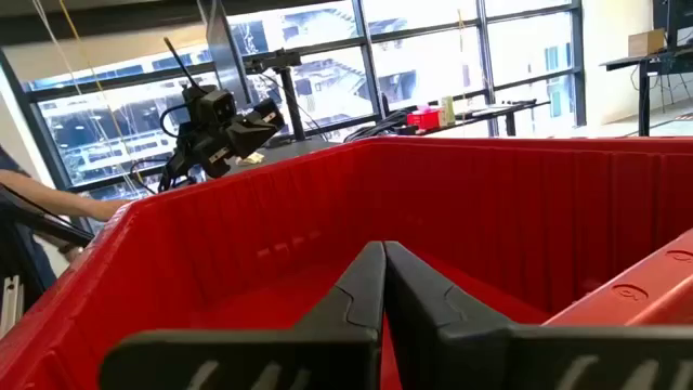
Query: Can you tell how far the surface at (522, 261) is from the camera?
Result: 42.3 cm.
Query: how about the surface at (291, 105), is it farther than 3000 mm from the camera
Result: Nope.
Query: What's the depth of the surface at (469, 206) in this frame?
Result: 48.7 cm.
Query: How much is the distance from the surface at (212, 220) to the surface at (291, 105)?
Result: 109.9 cm.
